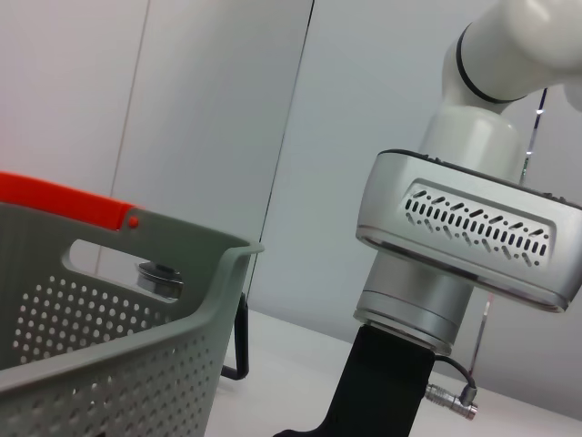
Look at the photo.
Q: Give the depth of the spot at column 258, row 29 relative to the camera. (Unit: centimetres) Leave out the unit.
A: 81.7
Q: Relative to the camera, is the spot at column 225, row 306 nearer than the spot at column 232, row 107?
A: Yes.
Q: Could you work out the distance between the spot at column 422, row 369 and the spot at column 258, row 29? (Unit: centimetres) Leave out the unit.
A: 61.3
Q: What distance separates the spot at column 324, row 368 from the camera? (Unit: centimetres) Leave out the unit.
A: 73.0
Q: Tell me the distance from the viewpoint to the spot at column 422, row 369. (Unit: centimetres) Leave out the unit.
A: 34.8
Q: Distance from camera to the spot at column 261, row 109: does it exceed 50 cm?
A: Yes.
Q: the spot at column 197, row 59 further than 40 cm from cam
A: Yes.
